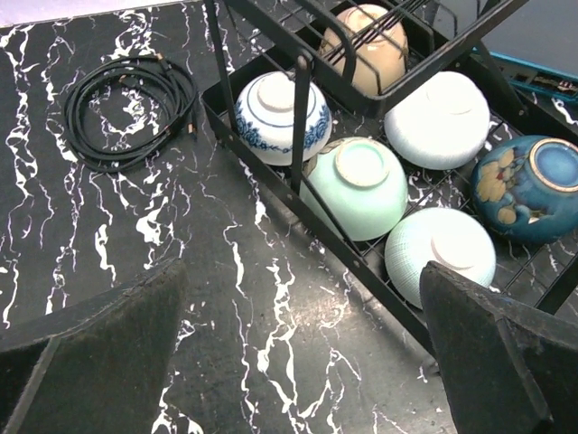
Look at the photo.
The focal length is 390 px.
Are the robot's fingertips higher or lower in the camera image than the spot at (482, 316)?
higher

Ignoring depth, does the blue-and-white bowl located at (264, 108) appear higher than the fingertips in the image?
yes

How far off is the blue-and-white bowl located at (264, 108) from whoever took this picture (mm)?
413

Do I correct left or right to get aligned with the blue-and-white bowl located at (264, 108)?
left

